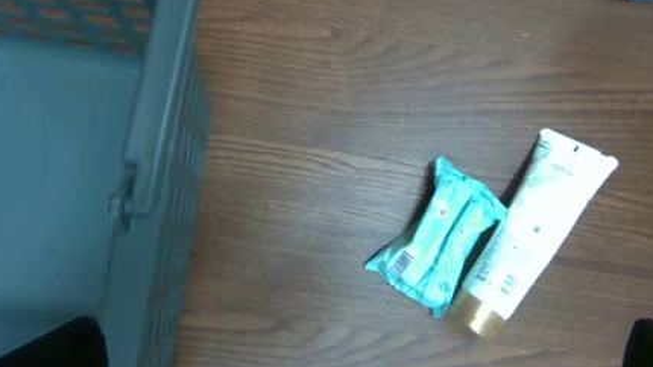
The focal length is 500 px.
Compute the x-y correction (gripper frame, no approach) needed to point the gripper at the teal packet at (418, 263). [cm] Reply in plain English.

The in-plane displacement from the gripper axis to the teal packet at (418, 263) amounts to 5.4 centimeters right and 19.6 centimeters down.

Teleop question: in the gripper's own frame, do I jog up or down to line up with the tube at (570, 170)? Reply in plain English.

In the gripper's own frame, the vertical direction toward the tube at (570, 170) is down.

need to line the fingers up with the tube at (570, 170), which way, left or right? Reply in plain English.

With the gripper as reference, the tube at (570, 170) sits to the right.

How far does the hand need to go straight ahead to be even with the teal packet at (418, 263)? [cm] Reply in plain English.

Along where the gripper points, the separation between its tips and the teal packet at (418, 263) is 29.0 centimeters.

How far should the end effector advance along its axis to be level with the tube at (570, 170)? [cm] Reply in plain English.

Along the tool axis, the tube at (570, 170) sits beyond the tool tip by 34.4 centimeters.

